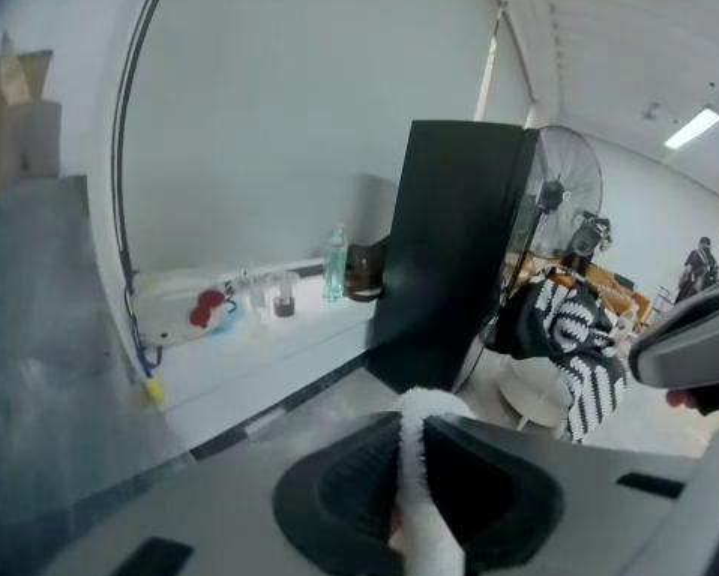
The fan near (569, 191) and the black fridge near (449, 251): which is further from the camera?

The fan

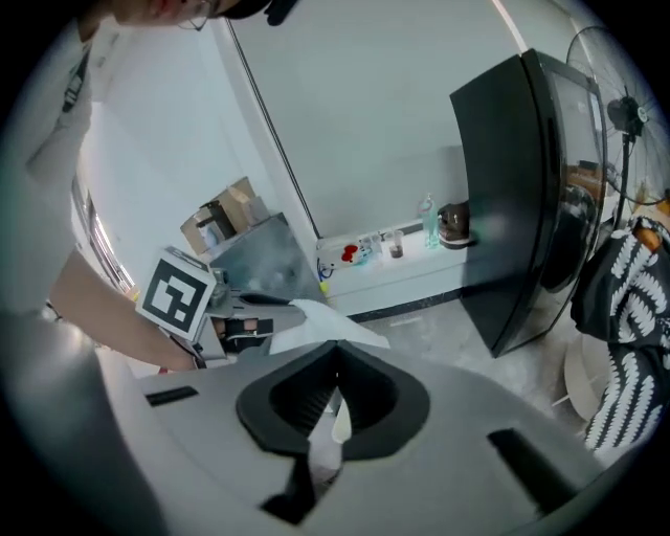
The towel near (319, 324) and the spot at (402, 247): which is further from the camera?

The spot at (402, 247)

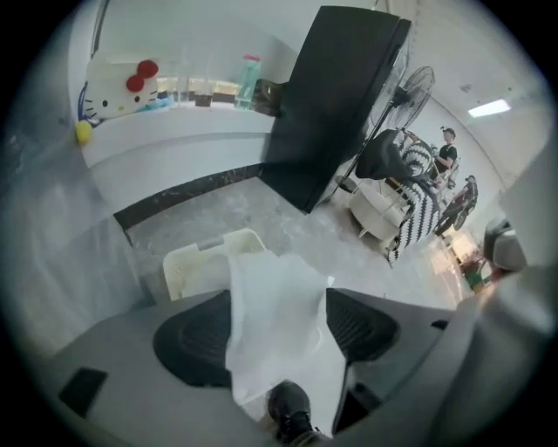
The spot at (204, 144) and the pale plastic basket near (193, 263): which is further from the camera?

The spot at (204, 144)

